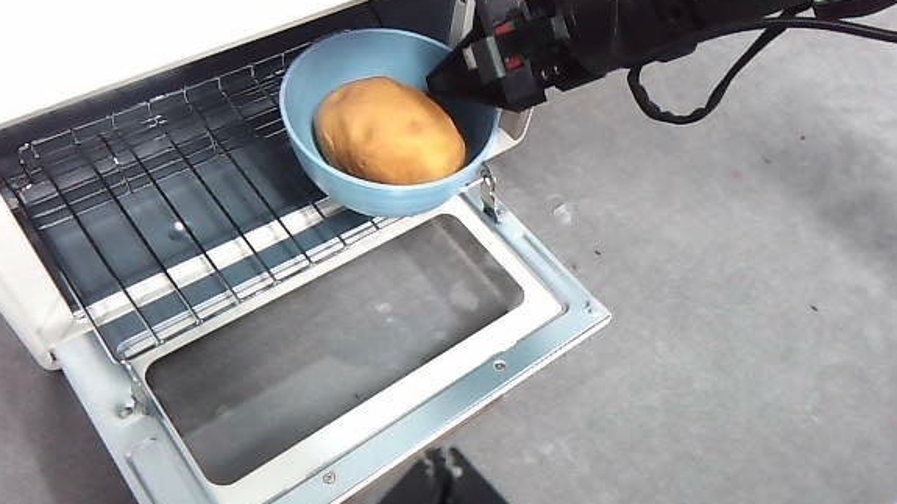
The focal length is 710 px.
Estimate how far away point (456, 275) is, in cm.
51.4
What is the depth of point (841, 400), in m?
0.497
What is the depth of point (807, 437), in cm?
47.9
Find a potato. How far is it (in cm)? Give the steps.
Position in the image: (384, 131)
Edges: (314, 130), (457, 130)
Span in pixels = 457 - 314 = 143 px
True span: about 8.5 cm
Depth = focal length * true span / span in pixels = 710 * 8.5 / 143 = 42.2 cm
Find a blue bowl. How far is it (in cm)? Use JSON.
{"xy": [362, 53], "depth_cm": 42.7}
